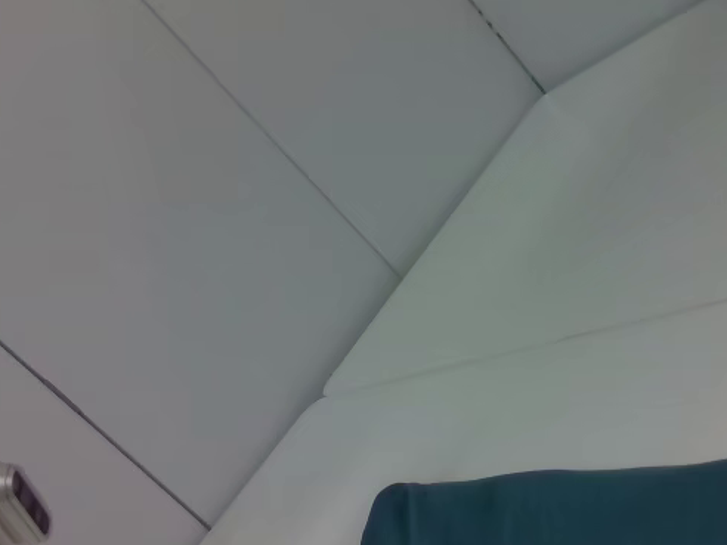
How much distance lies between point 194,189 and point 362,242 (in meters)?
0.219

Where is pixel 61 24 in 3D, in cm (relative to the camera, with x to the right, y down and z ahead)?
(-32.3, -26.6, 97.9)

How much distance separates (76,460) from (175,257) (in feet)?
0.769

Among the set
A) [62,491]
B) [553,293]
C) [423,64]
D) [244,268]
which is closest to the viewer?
[553,293]

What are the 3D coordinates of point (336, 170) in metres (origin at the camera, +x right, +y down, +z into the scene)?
(-0.034, -0.127, 1.114)

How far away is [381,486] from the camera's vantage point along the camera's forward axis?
2.292 ft

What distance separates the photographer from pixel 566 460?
1.762ft

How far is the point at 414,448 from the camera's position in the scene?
0.712 metres

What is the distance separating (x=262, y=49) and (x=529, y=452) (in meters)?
0.690

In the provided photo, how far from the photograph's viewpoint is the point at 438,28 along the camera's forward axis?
1.236 meters

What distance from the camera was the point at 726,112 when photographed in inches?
30.21

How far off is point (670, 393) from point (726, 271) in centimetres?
10.8

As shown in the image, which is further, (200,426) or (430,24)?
(430,24)

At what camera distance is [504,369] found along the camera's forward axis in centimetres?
69.9

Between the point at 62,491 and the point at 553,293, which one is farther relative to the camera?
the point at 62,491

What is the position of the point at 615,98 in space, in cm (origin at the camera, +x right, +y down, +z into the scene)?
(29.2, -20.2, 103.5)

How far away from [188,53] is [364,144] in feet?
0.790

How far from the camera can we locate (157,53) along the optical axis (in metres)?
1.028

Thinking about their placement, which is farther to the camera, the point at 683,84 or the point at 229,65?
the point at 229,65

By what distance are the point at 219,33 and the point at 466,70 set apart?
359mm

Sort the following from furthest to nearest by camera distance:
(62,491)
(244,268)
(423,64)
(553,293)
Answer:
1. (423,64)
2. (244,268)
3. (62,491)
4. (553,293)

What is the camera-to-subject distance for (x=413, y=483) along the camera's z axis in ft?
2.130

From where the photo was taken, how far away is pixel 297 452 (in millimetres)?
913
